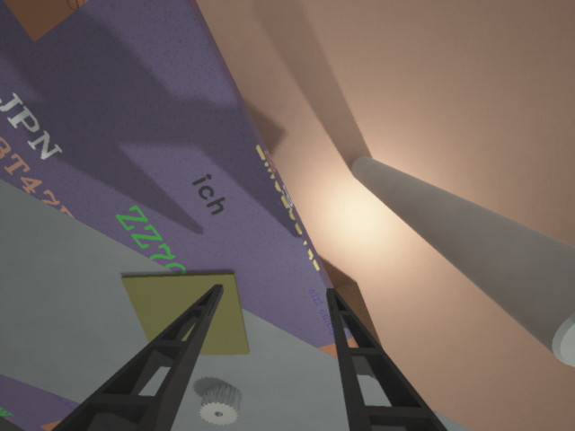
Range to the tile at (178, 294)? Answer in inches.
approximately 7.5 inches
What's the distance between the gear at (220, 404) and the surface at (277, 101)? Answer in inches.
approximately 30.5 inches
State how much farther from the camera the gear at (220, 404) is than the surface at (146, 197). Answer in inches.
approximately 2.7 inches
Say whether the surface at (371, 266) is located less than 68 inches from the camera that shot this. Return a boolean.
true
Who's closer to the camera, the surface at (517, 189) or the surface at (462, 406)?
the surface at (517, 189)
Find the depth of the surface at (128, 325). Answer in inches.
approximately 8.4 inches
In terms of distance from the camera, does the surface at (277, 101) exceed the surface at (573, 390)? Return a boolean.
false
